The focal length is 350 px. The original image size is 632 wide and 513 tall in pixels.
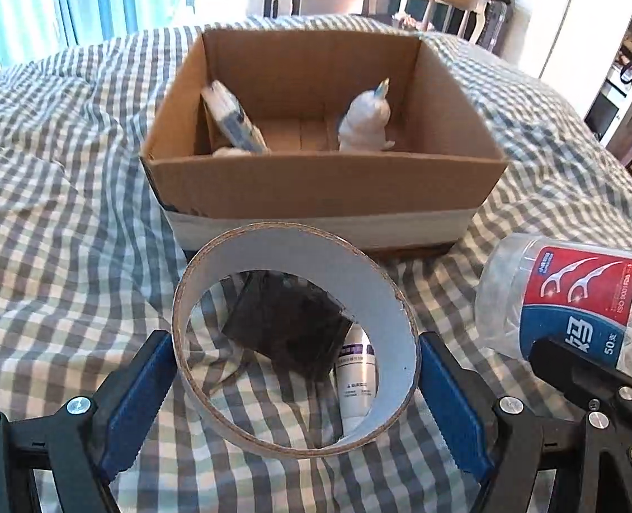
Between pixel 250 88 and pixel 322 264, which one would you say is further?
pixel 250 88

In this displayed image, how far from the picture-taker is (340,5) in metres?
1.60

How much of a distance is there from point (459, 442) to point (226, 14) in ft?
7.80

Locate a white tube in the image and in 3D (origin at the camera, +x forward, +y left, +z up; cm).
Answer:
[357, 375], at (20.8, -2.7, -7.5)

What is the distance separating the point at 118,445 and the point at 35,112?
43.9 centimetres

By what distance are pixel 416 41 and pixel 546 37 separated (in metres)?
2.56

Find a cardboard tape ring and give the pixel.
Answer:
[385, 308]

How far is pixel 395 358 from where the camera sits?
0.396ft

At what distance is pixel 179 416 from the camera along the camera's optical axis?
0.542 feet

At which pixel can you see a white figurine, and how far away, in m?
(363, 124), 0.291 m

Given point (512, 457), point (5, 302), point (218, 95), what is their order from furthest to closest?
1. point (218, 95)
2. point (5, 302)
3. point (512, 457)

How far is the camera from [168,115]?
19.3 cm

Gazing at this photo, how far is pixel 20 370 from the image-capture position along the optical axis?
123 millimetres

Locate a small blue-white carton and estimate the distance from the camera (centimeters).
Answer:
[231,121], 24.9 centimeters

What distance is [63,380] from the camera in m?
0.14

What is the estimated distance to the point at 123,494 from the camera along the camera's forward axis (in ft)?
0.35

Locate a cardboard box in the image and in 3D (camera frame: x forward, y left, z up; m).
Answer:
[324,191], at (0.189, -0.005, 0.036)

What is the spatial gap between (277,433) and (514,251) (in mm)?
156

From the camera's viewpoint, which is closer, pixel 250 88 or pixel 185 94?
pixel 185 94

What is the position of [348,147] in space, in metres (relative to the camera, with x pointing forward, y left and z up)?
(0.315, -0.031, 0.103)

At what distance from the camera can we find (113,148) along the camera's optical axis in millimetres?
296

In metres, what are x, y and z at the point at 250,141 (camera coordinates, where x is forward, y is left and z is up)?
(0.264, 0.052, 0.093)
